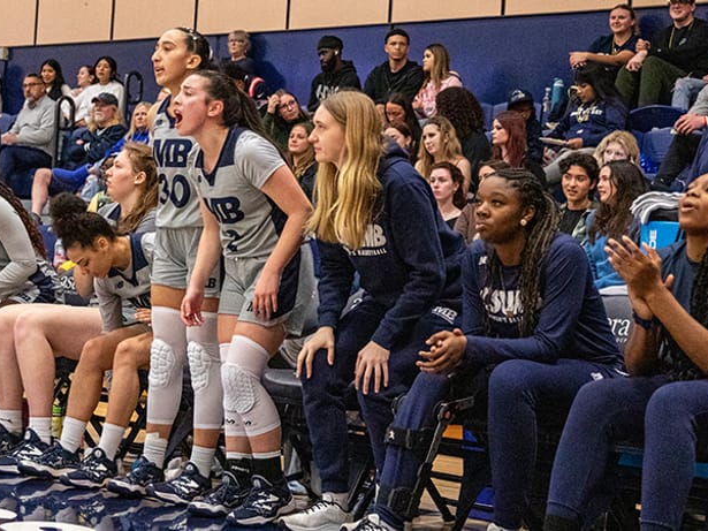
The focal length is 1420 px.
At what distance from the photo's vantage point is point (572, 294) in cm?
413

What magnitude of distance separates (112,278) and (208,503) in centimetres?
119

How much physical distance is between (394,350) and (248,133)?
950mm

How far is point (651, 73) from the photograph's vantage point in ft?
29.1

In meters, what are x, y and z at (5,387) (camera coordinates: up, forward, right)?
(-0.49, 5.63, -1.40)

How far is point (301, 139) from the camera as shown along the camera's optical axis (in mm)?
5694

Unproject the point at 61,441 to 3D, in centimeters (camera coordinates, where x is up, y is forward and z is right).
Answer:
(-66, 527, -110)

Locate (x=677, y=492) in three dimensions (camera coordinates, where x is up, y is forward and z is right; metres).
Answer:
(-0.57, 3.60, 0.80)

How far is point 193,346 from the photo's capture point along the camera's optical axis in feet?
16.0

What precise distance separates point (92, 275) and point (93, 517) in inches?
49.9

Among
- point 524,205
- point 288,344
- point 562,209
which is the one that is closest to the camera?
point 524,205

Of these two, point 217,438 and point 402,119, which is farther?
point 402,119

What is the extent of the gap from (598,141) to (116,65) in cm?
589

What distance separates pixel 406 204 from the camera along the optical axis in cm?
437

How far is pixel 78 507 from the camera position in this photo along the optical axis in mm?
4634

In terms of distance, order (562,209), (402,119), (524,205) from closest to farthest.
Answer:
(524,205) < (562,209) < (402,119)

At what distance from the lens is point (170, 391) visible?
503 cm

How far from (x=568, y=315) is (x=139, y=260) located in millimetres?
1936

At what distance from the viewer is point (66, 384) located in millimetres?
6060

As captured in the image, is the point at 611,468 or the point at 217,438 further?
the point at 217,438

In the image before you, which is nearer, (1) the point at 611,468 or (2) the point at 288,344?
(1) the point at 611,468

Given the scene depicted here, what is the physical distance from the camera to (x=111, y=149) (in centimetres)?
1013

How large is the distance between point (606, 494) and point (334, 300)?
42.7 inches
